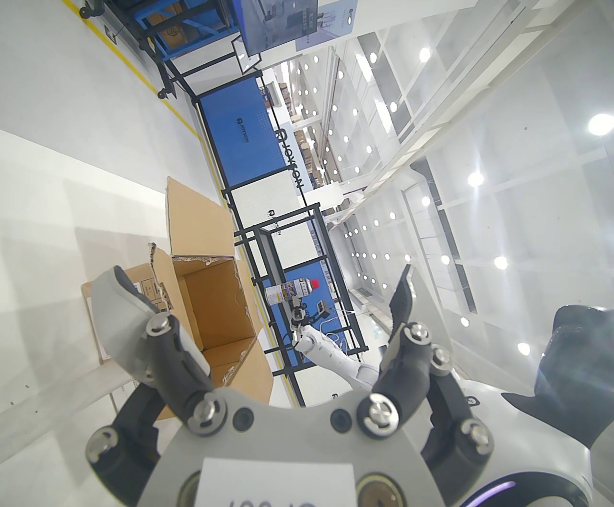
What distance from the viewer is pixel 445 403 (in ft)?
0.232

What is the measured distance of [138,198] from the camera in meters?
0.553

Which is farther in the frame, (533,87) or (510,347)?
(510,347)

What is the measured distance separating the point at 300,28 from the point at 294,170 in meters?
1.575

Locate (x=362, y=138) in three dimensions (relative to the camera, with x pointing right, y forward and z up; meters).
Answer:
(1.739, 5.713, 2.989)

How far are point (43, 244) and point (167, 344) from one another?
1.296 feet

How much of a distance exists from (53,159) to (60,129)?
46.51 inches

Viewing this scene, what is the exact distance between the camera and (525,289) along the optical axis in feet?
12.442

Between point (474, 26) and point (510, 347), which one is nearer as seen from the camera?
point (474, 26)

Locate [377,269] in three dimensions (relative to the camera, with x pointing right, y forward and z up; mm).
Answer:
(2466, 6703, -348)

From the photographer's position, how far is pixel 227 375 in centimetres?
41.3

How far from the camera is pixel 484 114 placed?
391.2 centimetres

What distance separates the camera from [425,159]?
5.015m

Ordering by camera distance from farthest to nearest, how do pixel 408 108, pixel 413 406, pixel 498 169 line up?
1. pixel 408 108
2. pixel 498 169
3. pixel 413 406

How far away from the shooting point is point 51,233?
1.053ft

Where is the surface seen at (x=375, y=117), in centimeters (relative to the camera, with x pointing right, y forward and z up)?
(179.2, 491.8, 306.6)

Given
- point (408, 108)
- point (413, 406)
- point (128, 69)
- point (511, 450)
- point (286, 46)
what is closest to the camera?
point (413, 406)

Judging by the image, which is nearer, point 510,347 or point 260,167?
point 260,167

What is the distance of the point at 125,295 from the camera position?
0.082 meters

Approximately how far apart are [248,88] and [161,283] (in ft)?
13.385

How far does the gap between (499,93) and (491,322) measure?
422.1 centimetres

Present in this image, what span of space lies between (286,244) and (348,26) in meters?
3.104

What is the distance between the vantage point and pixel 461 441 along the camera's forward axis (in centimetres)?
6.1
